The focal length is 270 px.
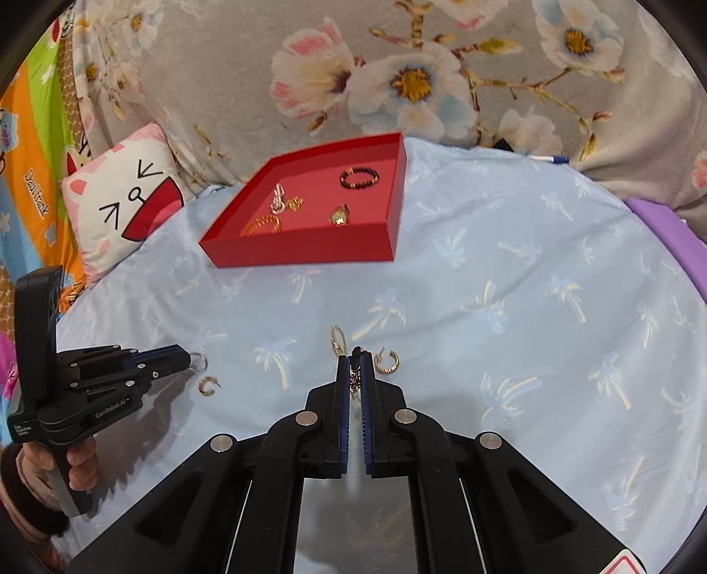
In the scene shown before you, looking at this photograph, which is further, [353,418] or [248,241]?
[248,241]

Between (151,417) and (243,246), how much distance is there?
0.686 ft

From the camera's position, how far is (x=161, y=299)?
316 millimetres

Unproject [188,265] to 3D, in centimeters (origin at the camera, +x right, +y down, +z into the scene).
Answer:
(-26.0, -4.9, 36.6)

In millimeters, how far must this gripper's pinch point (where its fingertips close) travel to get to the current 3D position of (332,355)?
78

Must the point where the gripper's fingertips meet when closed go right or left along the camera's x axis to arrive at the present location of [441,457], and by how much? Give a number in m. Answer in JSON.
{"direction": "right", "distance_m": 0.021}

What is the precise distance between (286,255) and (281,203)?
147 millimetres

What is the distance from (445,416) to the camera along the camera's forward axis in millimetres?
152

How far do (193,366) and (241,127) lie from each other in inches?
20.11

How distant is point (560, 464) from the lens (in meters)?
0.105

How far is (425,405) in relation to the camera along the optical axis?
0.529 ft

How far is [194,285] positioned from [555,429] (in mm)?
406

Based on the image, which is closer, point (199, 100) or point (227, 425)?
point (227, 425)

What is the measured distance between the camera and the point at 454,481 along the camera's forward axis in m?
0.051

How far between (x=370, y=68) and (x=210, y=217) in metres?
0.400

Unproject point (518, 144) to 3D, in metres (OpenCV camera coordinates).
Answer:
(0.293, -0.273, 0.370)

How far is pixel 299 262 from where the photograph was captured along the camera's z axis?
29.3 cm

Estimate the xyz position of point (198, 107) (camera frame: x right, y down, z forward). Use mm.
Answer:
(-353, -424, 428)

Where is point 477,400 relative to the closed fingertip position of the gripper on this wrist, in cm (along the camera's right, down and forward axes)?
(7.7, 3.0, 2.5)

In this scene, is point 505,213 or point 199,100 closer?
point 505,213

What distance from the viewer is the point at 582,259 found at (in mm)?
212

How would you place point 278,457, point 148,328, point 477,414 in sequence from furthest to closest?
point 148,328
point 477,414
point 278,457

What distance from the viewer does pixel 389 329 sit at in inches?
8.36

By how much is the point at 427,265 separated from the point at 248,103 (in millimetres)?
490

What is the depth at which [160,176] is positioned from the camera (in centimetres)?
50.1

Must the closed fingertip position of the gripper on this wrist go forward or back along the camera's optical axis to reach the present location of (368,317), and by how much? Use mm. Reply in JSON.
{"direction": "forward", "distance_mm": 96}

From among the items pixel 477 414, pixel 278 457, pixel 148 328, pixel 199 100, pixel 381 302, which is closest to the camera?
pixel 278 457
